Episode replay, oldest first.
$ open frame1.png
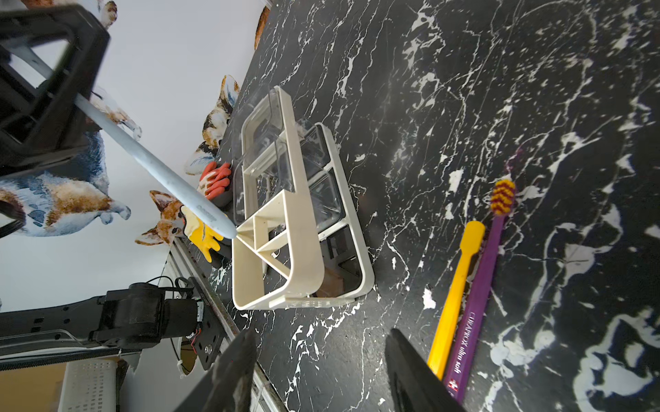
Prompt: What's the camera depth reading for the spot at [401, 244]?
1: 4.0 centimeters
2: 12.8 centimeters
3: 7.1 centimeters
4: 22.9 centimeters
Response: 4

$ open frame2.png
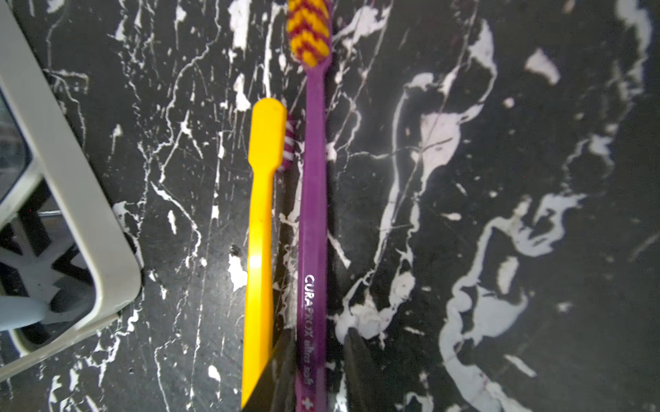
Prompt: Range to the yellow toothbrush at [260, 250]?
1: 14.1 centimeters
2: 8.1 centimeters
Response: 2

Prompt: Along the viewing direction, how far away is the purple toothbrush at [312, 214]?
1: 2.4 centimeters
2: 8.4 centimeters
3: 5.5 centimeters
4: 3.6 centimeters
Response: 2

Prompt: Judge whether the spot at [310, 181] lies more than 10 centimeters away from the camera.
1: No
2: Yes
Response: 1

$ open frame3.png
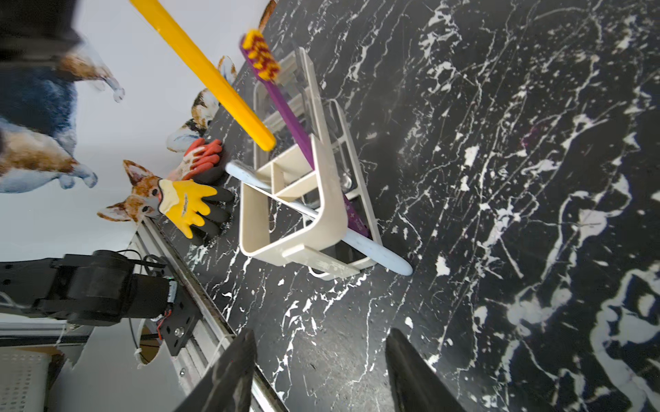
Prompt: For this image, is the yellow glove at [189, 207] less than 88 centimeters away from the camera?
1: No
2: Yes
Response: 2

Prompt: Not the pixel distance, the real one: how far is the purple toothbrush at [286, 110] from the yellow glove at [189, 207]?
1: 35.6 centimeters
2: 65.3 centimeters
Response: 1

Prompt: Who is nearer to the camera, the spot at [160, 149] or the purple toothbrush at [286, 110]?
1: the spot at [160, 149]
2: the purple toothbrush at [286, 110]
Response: 2

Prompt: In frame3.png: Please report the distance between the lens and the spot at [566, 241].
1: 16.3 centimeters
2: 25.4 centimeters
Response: 1

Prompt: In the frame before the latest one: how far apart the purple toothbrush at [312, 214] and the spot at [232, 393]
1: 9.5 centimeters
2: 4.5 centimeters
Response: 1

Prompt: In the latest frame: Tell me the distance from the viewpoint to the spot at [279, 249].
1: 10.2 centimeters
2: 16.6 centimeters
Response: 2

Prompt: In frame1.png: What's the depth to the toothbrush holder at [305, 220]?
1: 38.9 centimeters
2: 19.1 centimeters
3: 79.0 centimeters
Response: 2

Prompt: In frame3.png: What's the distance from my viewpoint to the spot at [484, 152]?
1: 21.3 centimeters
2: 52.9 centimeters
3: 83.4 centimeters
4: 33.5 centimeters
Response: 1

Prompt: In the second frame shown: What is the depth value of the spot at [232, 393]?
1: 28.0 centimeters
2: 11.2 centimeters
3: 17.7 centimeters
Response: 2

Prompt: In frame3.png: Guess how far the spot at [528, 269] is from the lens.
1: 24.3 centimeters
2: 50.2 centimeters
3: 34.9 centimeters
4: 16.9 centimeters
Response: 4

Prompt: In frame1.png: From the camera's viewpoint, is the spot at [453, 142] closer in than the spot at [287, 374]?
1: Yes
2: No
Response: 1

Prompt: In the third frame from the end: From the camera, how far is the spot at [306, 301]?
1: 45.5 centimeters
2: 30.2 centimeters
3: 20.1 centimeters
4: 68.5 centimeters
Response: 3

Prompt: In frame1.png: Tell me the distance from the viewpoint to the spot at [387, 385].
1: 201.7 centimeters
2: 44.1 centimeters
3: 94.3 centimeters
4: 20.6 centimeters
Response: 4

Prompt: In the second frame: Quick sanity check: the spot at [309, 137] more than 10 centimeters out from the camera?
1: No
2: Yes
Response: 1

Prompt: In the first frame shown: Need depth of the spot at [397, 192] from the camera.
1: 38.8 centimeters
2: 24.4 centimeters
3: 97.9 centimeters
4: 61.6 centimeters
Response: 2

